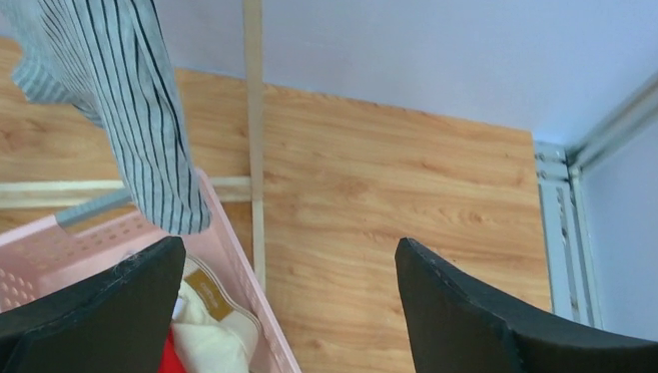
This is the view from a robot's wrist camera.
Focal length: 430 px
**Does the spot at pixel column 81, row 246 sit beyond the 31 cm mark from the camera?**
yes

